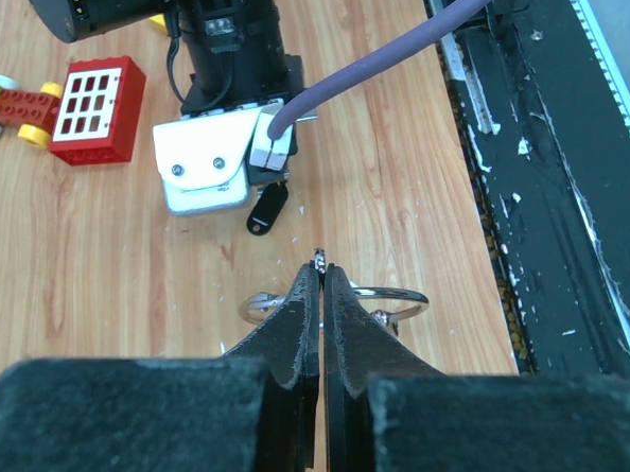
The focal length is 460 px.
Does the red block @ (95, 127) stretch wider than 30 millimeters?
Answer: yes
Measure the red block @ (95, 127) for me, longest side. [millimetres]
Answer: approx. 102 millimeters
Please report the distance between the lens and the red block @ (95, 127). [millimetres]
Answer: approx. 405 millimeters
